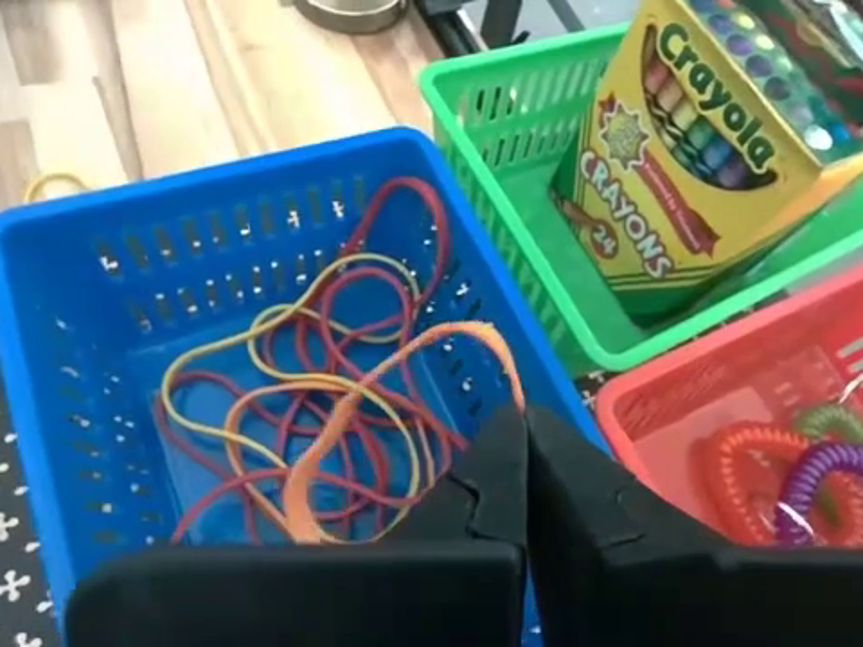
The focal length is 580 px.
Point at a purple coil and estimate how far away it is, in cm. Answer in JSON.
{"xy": [831, 457], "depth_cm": 18.3}
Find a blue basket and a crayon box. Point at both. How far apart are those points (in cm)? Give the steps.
Blue basket: at (132, 270), depth: about 15.5 cm
Crayon box: at (716, 150), depth: about 16.2 cm
Offset in the image plane: about 16.3 cm
Depth offset = 16.2 - 15.5 = 0.7 cm
Total distance = sqrt(offset in the image plane^2 + depth offset^2) = sqrt(16.3^2 + 0.7^2) = 16.3 cm
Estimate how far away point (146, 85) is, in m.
0.39
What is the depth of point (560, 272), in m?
0.23
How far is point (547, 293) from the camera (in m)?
0.16
